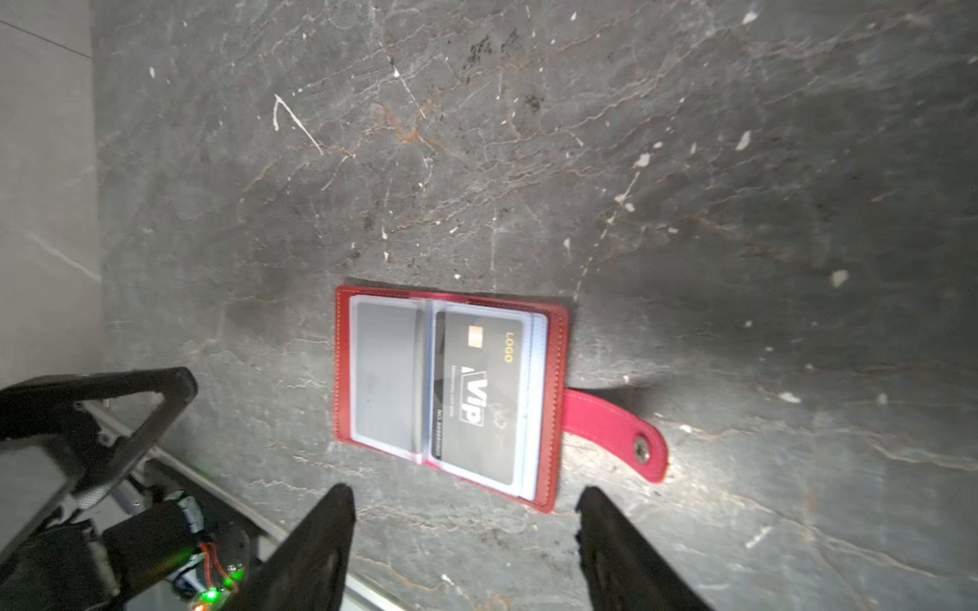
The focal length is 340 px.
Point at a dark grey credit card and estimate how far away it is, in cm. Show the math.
Position in the image: (477, 342)
Edge pixels: (470, 471), (480, 315)
Size in pixels = sqrt((480 - 470)^2 + (471 - 315)^2) = 156 px
Physical size: about 8.6 cm
Distance from the camera = focal length * physical size / size in pixels = 340 * 8.6 / 156 = 18.7 cm
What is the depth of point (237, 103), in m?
0.29
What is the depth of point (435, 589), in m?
0.23
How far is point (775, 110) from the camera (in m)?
0.14
